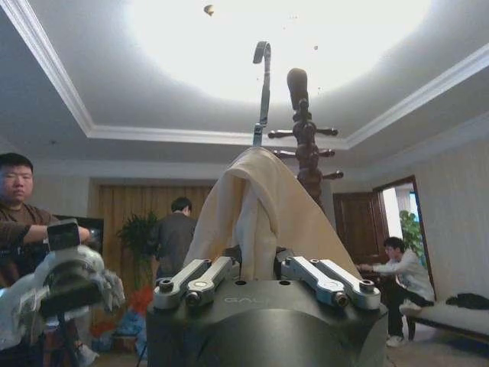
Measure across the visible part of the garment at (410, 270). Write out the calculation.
Real size ≈ 37.0 cm
Edge pixels: (402, 285), (418, 258)
Size in the image = √((418 − 402)² + (285 − 258)²) = 31 px
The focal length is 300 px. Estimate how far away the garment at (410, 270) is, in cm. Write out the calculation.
Distance from the camera = focal length × real size ÷ size in the image = 300 × 37.0 ÷ 31 = 358.1 cm
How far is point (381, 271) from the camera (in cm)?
347.6
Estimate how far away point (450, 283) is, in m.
3.785
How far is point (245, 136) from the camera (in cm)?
388.9
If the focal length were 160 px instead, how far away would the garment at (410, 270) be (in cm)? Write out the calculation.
Distance from the camera = focal length × real size ÷ size in the image = 160 × 37.0 ÷ 31 = 191.0 cm
